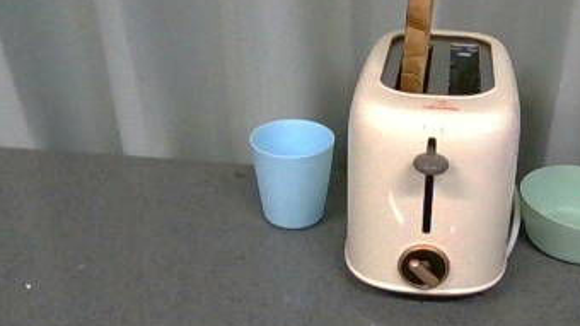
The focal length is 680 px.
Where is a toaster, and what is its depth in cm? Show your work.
Pixel: (434, 154)
Edge pixels: (349, 161), (516, 165)
Size in the image = √((516 - 349)² + (165 - 161)²) = 167 px
Physical size ≈ 12.2 cm
Depth = focal length × physical size / size in the image = 680 × 12.2 / 167 = 49.7 cm
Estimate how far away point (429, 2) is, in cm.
50.9
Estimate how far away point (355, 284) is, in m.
0.577
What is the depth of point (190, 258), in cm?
60.2
